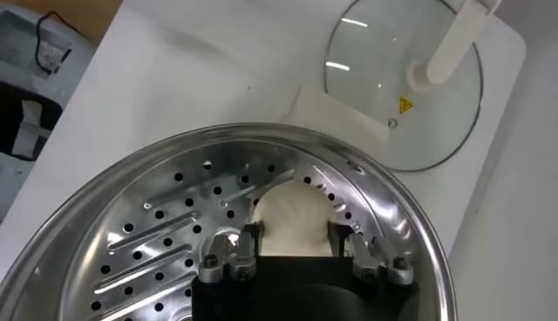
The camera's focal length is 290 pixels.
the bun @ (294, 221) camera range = 23 centimeters.
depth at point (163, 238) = 25 centimeters.
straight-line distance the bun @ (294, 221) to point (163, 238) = 12 centimeters.
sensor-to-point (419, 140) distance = 46 centimeters.
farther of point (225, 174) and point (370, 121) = Point (370, 121).
